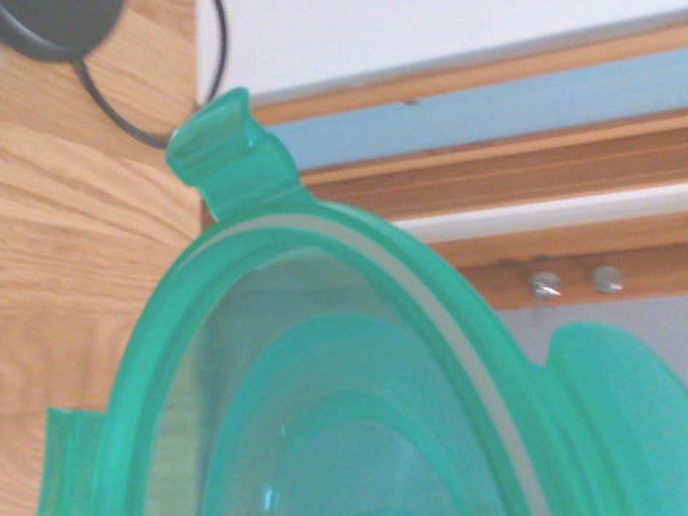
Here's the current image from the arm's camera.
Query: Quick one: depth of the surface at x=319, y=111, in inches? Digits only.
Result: 39.0
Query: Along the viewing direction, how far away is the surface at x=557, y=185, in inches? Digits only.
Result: 65.4
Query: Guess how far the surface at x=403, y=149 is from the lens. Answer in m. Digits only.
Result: 1.679
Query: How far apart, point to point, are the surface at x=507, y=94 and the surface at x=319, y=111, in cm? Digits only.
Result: 48.7
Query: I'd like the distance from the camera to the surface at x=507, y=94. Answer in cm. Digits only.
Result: 137.5
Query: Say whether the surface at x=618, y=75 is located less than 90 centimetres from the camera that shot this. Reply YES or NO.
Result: NO
